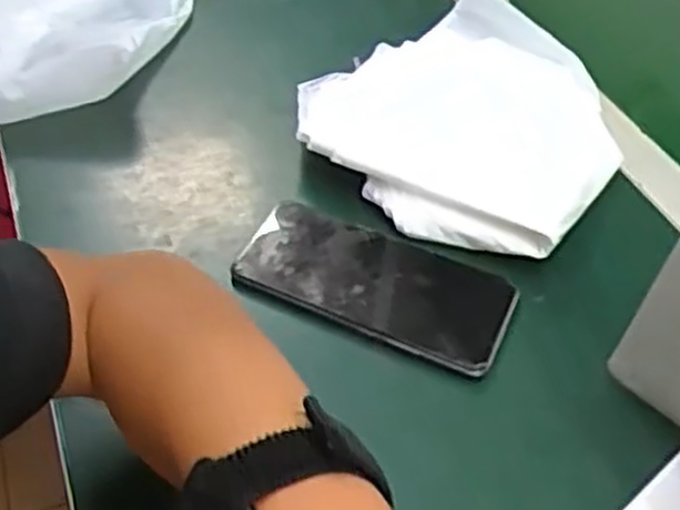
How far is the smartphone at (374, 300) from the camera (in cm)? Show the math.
Edges: (253, 235), (504, 334)
Physical size parallel to the image plane ≈ 15.9 cm
Size in pixels = √((504 − 253)² + (334 − 235)²) = 270 px
Focal length ≈ 840 px
Distance = focal length × physical size ÷ size in pixels = 840 × 15.9 ÷ 270 = 49.5 cm
